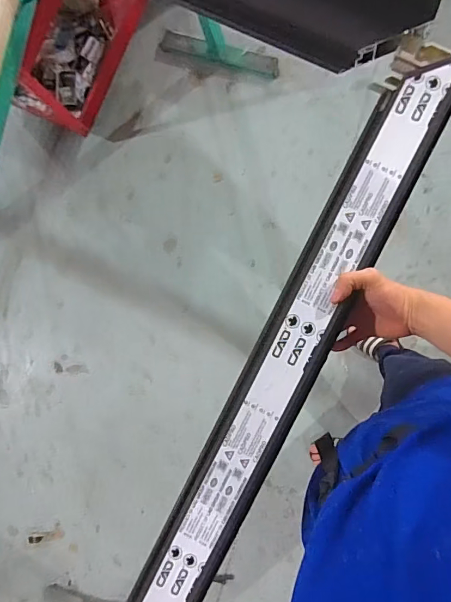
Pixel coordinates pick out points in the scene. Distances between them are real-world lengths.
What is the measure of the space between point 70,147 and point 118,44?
1.210 ft

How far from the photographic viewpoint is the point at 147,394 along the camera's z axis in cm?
150.6

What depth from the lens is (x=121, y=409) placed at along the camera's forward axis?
1.513 meters

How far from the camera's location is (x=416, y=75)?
1.788 feet

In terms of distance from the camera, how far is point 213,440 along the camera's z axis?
559 mm

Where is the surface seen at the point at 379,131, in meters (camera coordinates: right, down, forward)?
(0.194, -0.206, 0.545)

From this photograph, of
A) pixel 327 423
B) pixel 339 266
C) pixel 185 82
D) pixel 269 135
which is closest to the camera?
pixel 339 266

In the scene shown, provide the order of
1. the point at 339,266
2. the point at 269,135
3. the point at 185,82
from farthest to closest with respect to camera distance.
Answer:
the point at 185,82
the point at 269,135
the point at 339,266

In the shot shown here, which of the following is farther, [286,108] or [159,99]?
[159,99]

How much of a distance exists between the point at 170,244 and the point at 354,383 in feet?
2.554

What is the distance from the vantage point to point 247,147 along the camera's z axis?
4.990 feet

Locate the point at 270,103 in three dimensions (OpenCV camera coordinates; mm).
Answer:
(164, -634, 1509)

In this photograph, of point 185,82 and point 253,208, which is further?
point 185,82

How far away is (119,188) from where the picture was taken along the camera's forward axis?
159.3 cm

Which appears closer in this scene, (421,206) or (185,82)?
(421,206)

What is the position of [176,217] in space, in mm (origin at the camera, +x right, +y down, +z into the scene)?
(-153, -269, 1553)

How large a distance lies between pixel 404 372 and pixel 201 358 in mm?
870

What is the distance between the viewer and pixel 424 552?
282 mm

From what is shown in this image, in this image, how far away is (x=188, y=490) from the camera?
0.555 metres

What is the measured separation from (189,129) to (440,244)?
92.0 centimetres

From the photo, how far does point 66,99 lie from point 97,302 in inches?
25.08

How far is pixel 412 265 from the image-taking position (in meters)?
1.374

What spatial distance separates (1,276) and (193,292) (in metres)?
0.676
